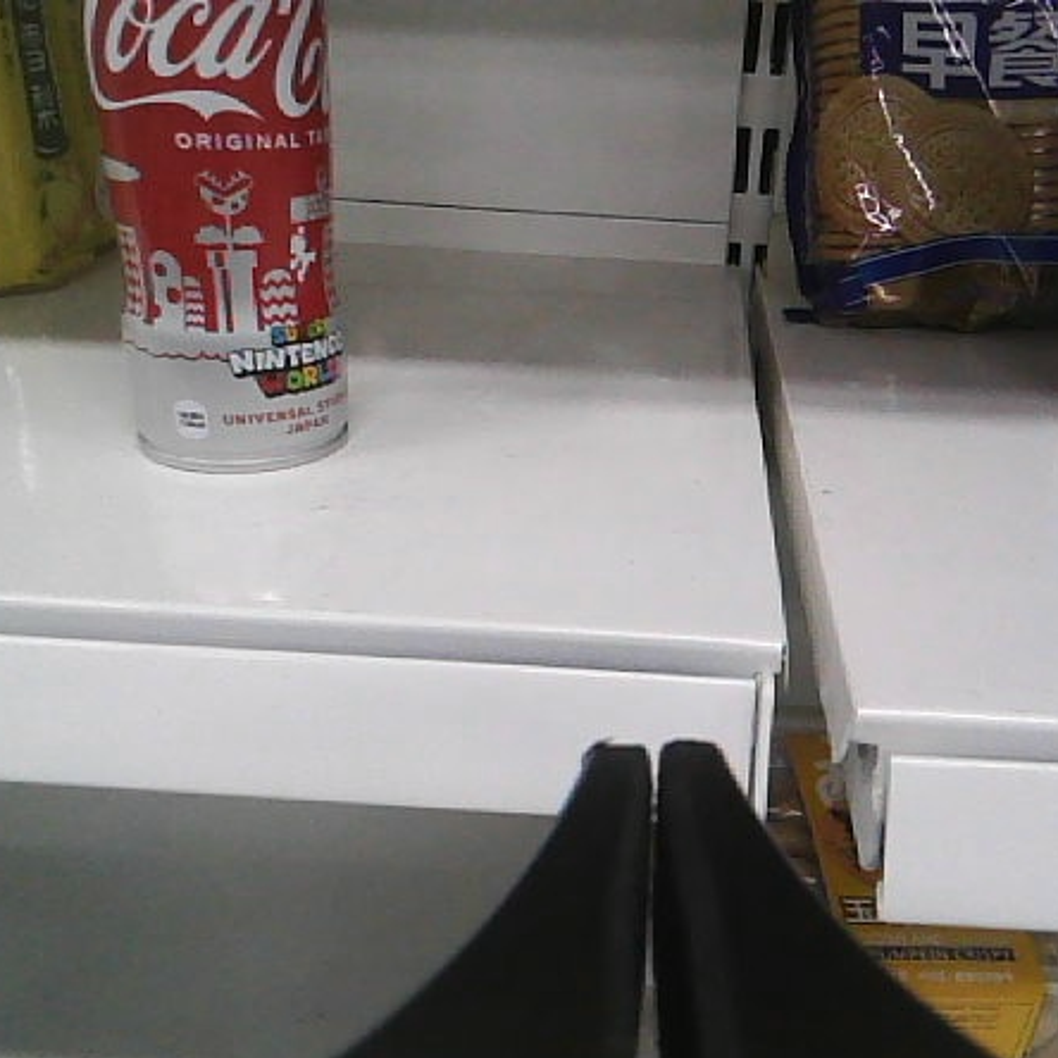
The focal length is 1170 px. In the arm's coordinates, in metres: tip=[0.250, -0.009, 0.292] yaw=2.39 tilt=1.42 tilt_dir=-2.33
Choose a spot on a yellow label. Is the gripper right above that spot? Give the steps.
Yellow label: pixel (978, 978)
Going straight down, the gripper lands at: (626, 1053)
Gap right in the image ≈ 0.137 m
Gap up in the image ≈ 0.192 m
Image right, in the arm's axes = (cos(yaw), sin(yaw)) = (cos(2.39), sin(2.39)) = (-0.731, 0.683)
Image up, in the arm's axes = (-sin(yaw), cos(yaw)) = (-0.683, -0.731)
Move = gap right * image right + gap up * image up = 0.137 * (-0.731, 0.683) + 0.192 * (-0.683, -0.731) = (-0.231, -0.047) m
New position = tip + move = (0.250, -0.009) + (-0.231, -0.047) = (0.019, -0.056) m
Length of the move = sqrt((-0.231)^2 + (-0.047)^2) = 0.236 m
Lined up (within 0.02 m)? 0.236 >= 0.02, so no
